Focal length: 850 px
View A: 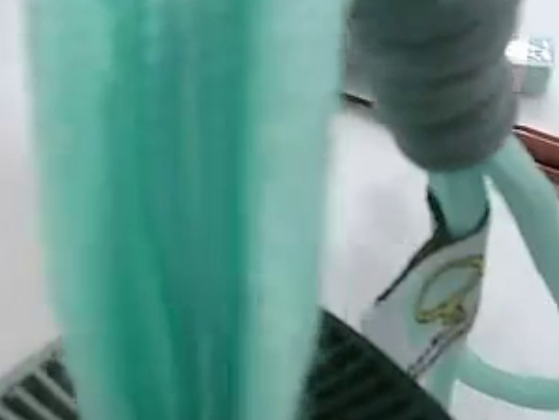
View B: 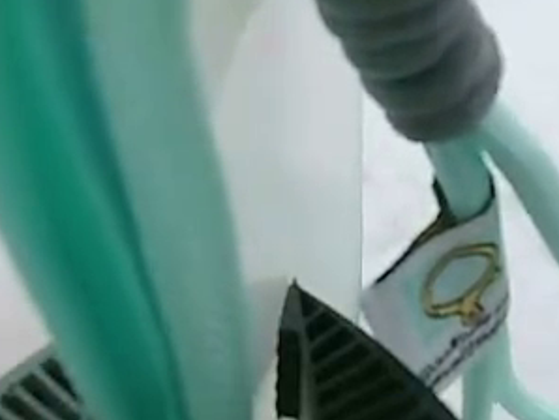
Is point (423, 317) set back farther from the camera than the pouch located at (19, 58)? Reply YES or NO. YES
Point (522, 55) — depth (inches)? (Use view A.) 12.4 inches
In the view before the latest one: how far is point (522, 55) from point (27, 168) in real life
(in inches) 7.3 inches
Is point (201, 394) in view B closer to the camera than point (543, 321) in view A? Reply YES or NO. YES
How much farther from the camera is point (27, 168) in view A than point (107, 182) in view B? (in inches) 8.8 inches
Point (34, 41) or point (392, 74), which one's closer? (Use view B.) point (34, 41)
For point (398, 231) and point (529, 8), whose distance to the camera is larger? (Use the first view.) point (529, 8)
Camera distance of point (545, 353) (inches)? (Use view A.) 10.1 inches
